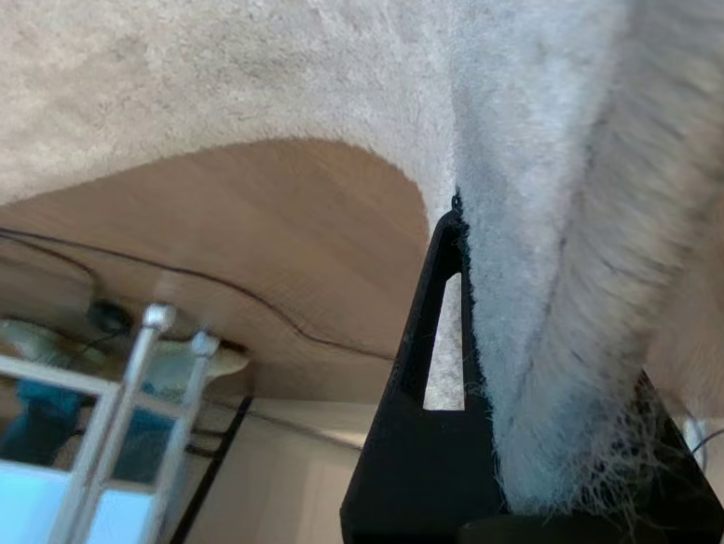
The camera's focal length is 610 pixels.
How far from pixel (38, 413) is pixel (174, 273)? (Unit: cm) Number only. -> 72.2
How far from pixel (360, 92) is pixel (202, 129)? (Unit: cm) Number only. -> 16.2
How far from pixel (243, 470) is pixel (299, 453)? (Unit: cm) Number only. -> 24.6
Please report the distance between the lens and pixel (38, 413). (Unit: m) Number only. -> 1.425
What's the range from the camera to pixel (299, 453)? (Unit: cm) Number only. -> 207.2
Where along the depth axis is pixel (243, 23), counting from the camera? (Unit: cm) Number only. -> 40.9
